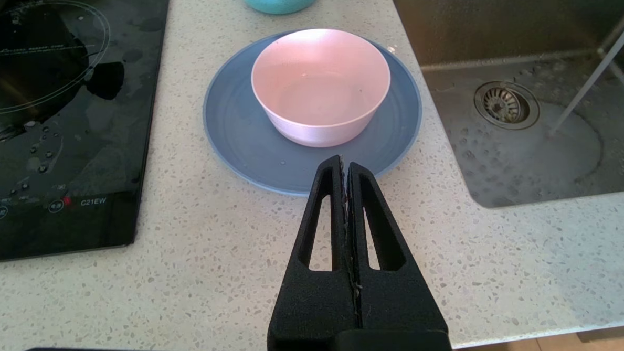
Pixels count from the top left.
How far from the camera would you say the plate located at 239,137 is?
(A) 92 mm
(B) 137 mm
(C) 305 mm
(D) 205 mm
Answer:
(C)
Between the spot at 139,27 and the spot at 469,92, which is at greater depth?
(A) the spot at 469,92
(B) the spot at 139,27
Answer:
(A)
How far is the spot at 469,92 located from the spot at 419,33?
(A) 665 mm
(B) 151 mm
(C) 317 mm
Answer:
(B)
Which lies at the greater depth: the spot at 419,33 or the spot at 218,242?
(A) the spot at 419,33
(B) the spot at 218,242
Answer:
(A)
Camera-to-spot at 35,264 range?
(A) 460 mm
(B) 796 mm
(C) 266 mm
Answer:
(C)
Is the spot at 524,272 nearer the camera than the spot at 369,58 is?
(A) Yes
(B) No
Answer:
(A)
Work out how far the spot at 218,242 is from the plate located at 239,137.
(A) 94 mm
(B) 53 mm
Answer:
(A)
